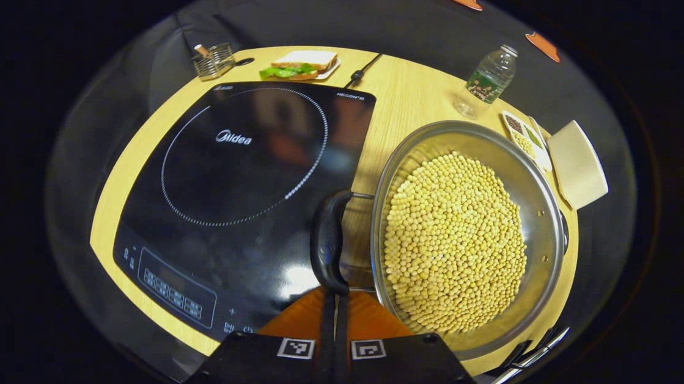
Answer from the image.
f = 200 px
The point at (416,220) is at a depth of 17.1 centimetres.
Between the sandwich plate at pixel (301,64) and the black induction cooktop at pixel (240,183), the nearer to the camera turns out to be the black induction cooktop.
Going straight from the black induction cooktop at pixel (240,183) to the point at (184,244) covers 8.0 centimetres.
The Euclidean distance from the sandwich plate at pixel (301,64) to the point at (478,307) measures 45.7 centimetres.
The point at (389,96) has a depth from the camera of 28.0 centimetres.
